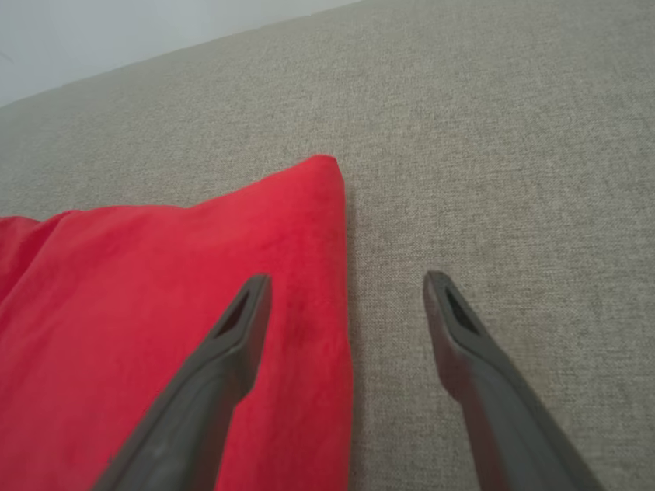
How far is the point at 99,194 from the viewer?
9.28 inches

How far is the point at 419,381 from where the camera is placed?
0.404 ft

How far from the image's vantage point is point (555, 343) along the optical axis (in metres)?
0.12

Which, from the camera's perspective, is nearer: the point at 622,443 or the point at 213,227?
the point at 622,443

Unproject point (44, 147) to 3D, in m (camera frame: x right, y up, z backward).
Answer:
(-0.216, 0.075, -0.303)

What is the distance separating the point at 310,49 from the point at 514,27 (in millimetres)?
134

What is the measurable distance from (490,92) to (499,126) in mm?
26

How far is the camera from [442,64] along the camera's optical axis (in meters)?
0.21

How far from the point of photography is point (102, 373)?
14.2cm

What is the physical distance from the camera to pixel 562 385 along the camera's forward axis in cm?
10.9

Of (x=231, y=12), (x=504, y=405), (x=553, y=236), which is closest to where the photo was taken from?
(x=504, y=405)

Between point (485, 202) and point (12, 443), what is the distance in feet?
0.64

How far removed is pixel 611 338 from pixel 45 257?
220 millimetres

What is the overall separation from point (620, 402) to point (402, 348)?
2.59 inches

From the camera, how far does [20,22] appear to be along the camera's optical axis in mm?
534

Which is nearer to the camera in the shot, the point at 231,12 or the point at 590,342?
the point at 590,342

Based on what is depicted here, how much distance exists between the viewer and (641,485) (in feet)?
0.30

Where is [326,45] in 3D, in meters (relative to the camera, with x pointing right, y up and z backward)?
(0.000, 0.139, -0.263)

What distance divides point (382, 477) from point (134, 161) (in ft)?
0.74

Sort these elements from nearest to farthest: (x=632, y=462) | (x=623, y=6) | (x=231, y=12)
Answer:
(x=632, y=462) → (x=623, y=6) → (x=231, y=12)

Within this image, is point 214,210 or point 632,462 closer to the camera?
point 632,462

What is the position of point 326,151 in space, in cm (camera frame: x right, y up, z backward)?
(0.0, 4.7, -19.2)

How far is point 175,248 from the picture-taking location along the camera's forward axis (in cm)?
16.0
